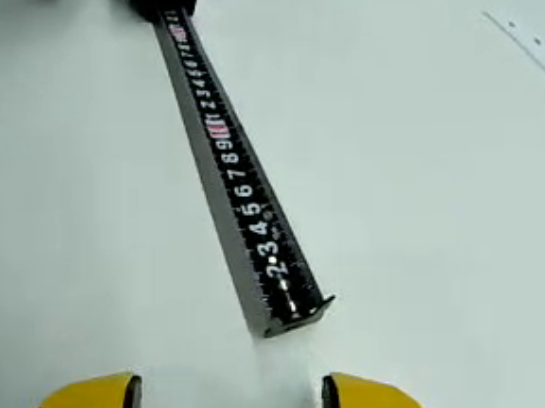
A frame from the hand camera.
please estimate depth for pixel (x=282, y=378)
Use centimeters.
~15 centimeters
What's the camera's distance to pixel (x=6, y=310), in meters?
~0.14 meters
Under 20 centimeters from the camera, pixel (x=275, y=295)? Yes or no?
yes
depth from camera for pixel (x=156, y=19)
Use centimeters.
~26 centimeters
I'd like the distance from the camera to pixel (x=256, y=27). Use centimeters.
~27 centimeters
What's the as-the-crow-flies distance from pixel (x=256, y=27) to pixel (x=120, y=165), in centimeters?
~15 centimeters
